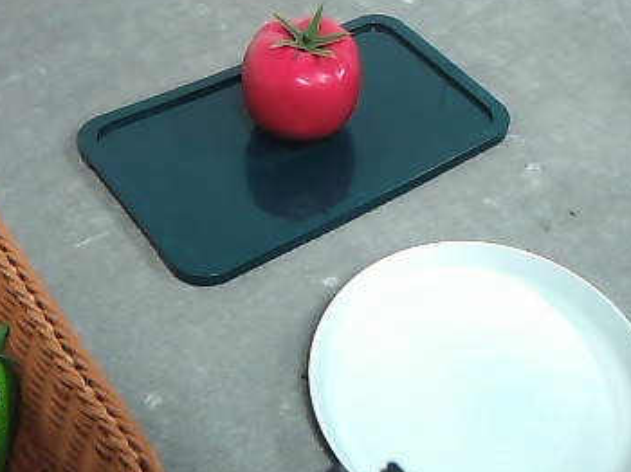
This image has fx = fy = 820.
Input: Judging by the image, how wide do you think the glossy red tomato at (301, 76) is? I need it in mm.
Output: That'd be about 77 millimetres.
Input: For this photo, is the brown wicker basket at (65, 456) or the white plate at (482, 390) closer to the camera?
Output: Going with the brown wicker basket.
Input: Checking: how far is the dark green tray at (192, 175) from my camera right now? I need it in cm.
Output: It's roughly 53.2 centimetres from the lens.
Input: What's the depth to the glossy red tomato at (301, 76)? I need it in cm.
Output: I'd estimate 51.3 centimetres.
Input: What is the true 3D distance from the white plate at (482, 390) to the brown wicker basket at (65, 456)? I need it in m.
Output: The distance is about 0.214 metres.
